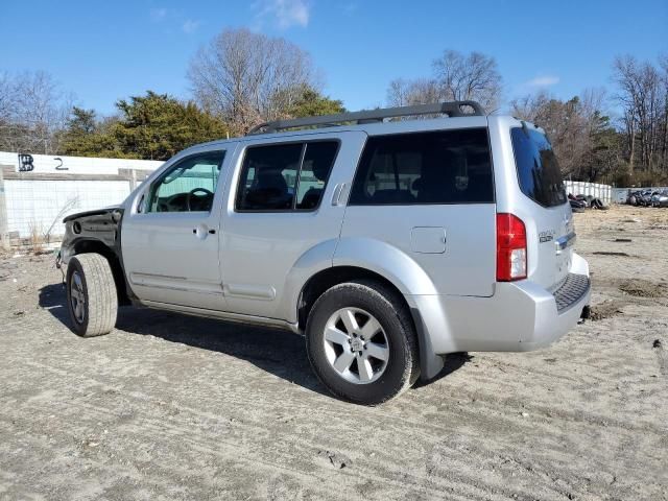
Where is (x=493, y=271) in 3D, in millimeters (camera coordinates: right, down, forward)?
(951, 128, 3342)

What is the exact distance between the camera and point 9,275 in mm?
10141

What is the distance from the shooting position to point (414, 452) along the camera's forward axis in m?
3.23

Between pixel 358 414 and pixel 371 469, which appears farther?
pixel 358 414

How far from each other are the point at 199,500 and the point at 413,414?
1.55 m

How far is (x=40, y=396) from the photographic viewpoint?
4.20 m

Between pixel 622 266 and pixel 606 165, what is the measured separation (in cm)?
7139

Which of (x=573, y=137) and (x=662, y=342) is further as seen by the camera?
(x=573, y=137)

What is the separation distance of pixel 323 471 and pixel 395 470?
391mm

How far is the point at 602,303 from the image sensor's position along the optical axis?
7.12 meters

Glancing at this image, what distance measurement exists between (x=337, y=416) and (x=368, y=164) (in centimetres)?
174

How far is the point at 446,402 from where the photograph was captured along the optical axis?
396 centimetres

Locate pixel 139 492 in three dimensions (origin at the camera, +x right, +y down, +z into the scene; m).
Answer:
(-1.00, 1.24, 2.88)

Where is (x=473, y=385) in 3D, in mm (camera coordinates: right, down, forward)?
(1066, 1034, 4281)

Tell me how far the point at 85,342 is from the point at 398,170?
376cm

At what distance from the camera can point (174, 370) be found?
4.76 metres

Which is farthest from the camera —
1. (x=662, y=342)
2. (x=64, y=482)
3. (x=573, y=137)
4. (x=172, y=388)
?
(x=573, y=137)

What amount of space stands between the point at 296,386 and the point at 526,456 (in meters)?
1.80

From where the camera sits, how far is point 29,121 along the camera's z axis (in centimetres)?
3528

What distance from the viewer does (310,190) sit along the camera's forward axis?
4156 millimetres

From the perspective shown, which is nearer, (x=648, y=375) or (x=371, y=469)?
(x=371, y=469)

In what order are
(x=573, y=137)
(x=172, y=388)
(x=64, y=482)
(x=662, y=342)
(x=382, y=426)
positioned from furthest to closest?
(x=573, y=137) → (x=662, y=342) → (x=172, y=388) → (x=382, y=426) → (x=64, y=482)

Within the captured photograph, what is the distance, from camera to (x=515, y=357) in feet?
16.1
